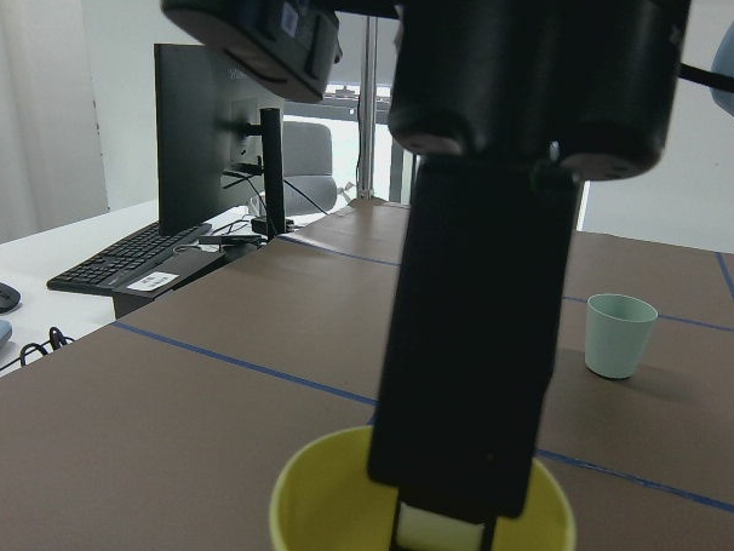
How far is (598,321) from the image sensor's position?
2.174ft

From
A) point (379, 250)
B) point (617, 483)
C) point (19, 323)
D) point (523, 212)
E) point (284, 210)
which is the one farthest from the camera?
point (284, 210)

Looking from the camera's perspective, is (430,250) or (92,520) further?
(92,520)

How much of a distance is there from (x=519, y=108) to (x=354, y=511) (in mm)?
125

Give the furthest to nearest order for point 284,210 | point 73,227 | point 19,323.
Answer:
point 73,227
point 284,210
point 19,323

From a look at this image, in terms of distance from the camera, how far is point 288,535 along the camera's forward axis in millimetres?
148

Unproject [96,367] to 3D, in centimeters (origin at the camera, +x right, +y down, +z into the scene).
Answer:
(-31.1, 10.6, 64.9)

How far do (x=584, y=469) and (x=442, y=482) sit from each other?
45.5 cm

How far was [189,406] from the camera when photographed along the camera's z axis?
0.588 metres

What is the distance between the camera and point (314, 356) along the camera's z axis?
69.2 centimetres

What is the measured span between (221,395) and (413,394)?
1.596 feet

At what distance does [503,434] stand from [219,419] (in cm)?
46.4

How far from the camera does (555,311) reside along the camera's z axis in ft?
0.499

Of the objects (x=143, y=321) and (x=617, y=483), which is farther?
(x=143, y=321)

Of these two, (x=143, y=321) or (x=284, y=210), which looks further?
(x=284, y=210)

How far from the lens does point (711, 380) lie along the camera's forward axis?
67.9 centimetres

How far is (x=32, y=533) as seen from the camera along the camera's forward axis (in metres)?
0.432

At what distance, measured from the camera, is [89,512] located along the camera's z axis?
452 millimetres

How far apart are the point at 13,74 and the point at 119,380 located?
1.640m

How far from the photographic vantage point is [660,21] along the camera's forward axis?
156 millimetres

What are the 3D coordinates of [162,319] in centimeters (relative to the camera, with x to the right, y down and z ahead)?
(-27.7, 5.9, 76.5)

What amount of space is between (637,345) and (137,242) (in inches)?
37.06

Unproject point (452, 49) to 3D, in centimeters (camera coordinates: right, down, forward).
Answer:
(2.5, -6.5, 16.1)
